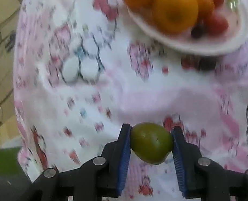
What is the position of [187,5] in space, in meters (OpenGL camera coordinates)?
(0.073, 0.114, -0.165)

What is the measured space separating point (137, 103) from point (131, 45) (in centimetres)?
7.5

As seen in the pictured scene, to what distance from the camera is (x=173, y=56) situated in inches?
7.91

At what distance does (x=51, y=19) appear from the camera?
21.9 centimetres

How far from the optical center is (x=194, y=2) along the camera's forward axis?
16.6 cm

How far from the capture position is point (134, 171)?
0.17 meters

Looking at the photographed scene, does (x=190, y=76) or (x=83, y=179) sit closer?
(x=83, y=179)

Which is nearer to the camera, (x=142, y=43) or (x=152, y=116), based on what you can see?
(x=152, y=116)

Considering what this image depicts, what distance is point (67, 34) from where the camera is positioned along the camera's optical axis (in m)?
0.20

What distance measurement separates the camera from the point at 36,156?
0.19 metres

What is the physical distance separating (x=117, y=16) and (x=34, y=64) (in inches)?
5.37

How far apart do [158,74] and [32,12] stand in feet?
0.85

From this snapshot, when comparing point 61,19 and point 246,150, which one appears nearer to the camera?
point 246,150

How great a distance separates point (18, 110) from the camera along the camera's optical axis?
0.24 m

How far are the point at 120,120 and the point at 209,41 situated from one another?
16.0cm

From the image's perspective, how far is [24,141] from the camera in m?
0.24

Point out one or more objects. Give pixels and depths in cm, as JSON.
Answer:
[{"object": "small dark berry", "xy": [197, 30], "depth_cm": 19.4}, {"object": "bedsheet", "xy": [85, 104], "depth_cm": 18.0}, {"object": "green fruit", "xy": [151, 143], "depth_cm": 10.2}]

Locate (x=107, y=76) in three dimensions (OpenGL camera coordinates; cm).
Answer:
(-1.9, 2.6, -18.8)
